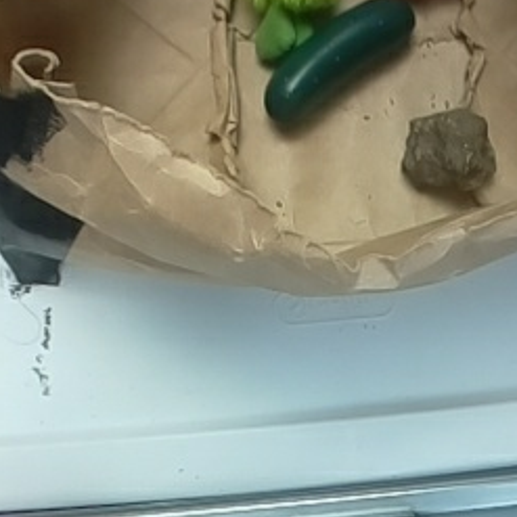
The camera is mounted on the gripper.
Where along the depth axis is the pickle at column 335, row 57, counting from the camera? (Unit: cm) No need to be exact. 27
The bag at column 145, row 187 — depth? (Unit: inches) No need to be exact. 6
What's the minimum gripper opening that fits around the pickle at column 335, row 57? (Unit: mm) 23
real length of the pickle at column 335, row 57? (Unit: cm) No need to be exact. 7
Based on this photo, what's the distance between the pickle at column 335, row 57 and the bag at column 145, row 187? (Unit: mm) 145
